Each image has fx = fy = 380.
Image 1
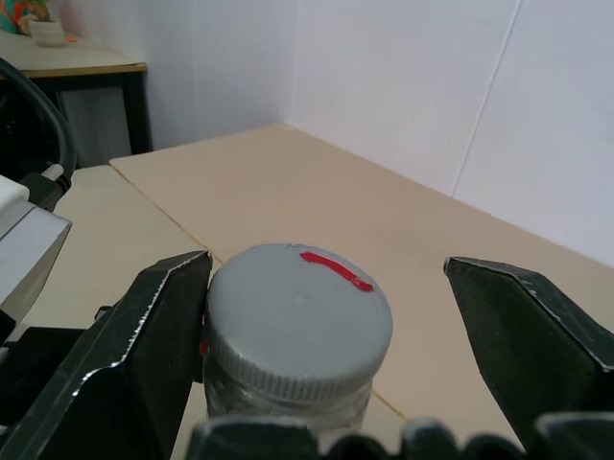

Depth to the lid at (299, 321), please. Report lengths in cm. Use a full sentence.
Relative to the camera, the lid at (299, 321) sits at a depth of 7.8 centimeters.
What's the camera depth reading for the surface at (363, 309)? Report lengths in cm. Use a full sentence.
Relative to the camera, the surface at (363, 309) sits at a depth of 8.4 centimeters.
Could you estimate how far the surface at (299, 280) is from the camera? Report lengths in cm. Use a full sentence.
Looking through the camera, the surface at (299, 280) is about 8.9 centimeters away.
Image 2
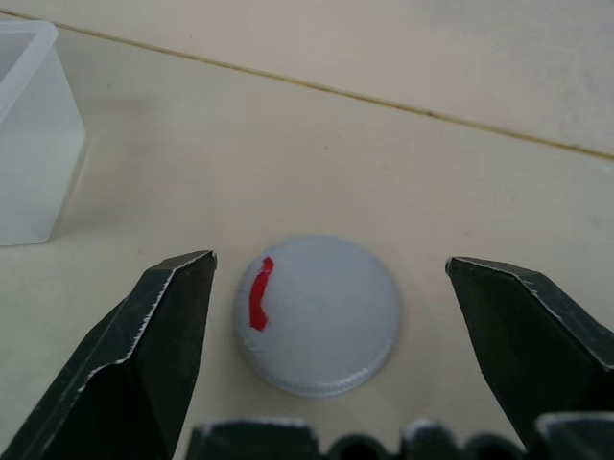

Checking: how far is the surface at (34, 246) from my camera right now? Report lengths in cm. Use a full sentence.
The camera is separated from the surface at (34, 246) by 15.0 centimeters.
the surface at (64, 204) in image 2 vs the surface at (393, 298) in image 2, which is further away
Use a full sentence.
Of the surface at (64, 204) in image 2 and the surface at (393, 298) in image 2, the one sitting further away is the surface at (64, 204) in image 2.
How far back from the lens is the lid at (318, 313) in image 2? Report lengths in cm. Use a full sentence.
Seen from the camera, the lid at (318, 313) in image 2 lies at a depth of 11.4 centimeters.
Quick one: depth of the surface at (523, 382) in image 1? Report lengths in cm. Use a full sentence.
From the lens, the surface at (523, 382) in image 1 is about 7.0 centimeters away.
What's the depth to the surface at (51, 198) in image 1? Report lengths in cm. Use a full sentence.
Measured from the camera, the surface at (51, 198) in image 1 is 10.7 centimeters away.
